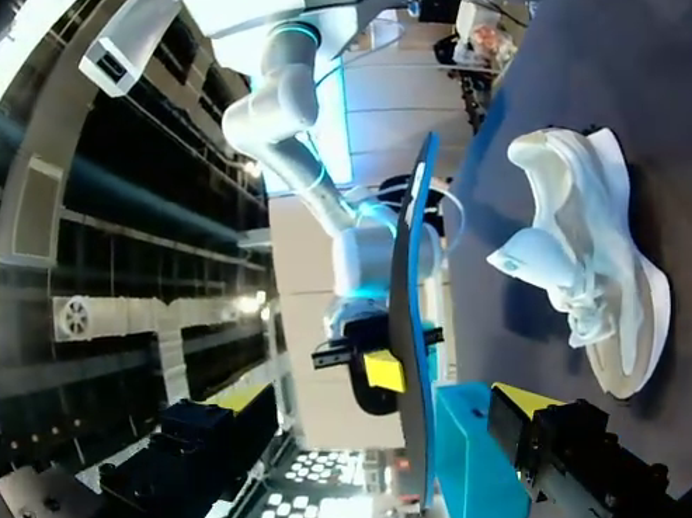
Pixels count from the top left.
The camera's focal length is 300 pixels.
Question: Q: distance between the surface at (449, 448) and the shoe at (590, 271)? [meters]
Answer: ~0.77 m

Question: Taking the surface at (449, 448) as the reference, how far behind it is the surface at (166, 193) in depth? [meters]
Answer: ~3.78 m

Question: If you measured from the camera, how much farther would the surface at (247, 170) be than the shoe at (590, 271)? [meters]
Answer: ~6.87 m

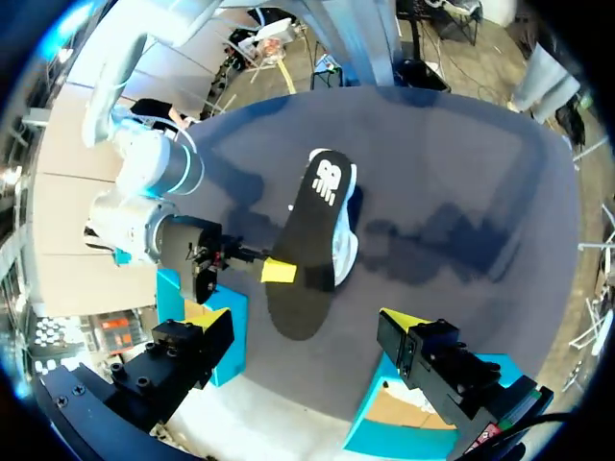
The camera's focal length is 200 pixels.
Question: Q: distance between the shoe at (346, 252) and the surface at (454, 207)? [meters]
Answer: ~0.26 m

Question: Taking the insole at (309, 241) as the reference, how far behind it is the shoe at (346, 252) in depth? [meters]
Answer: ~0.17 m

Question: If you measured from the camera, how much farther would the surface at (454, 207) be than the surface at (291, 326)? [meters]
Answer: ~0.10 m

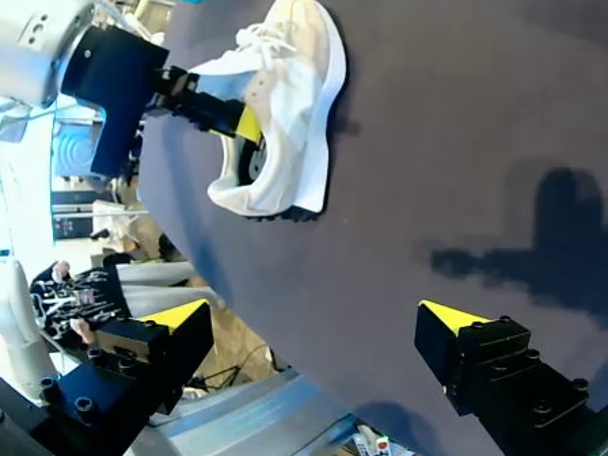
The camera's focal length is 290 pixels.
Question: Q: distance between the shoe at (289, 99) and the surface at (334, 181)? [meters]
Answer: ~0.11 m

Question: If you measured from the camera, how much farther would the shoe at (289, 99) be than the surface at (179, 388)? [meters]
Answer: ~0.18 m

